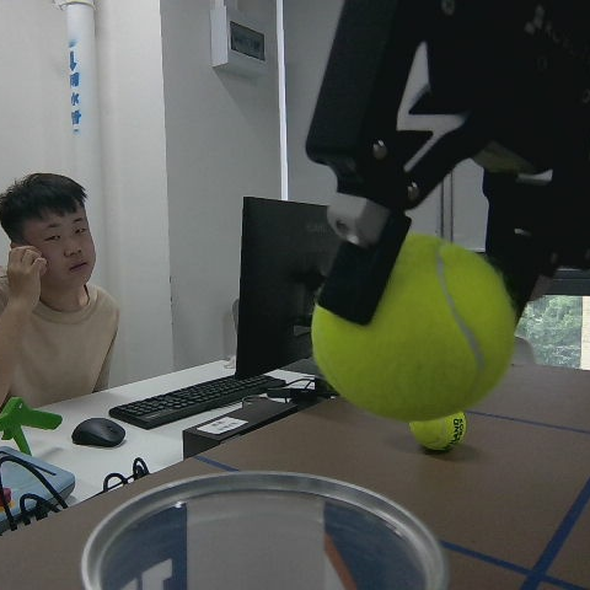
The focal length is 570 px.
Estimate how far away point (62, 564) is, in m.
0.49
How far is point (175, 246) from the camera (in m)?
2.37
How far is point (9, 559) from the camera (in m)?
0.50
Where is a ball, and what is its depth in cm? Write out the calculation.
Pixel: (444, 433)
Opposite edges: (415, 439), (466, 428)
Size in pixels = sqrt((466 - 415)**2 + (439 - 428)**2) = 52 px
Actual size ~ 6.3 cm
Depth = focal length * actual size / size in pixels = 570 * 6.3 / 52 = 69.1 cm
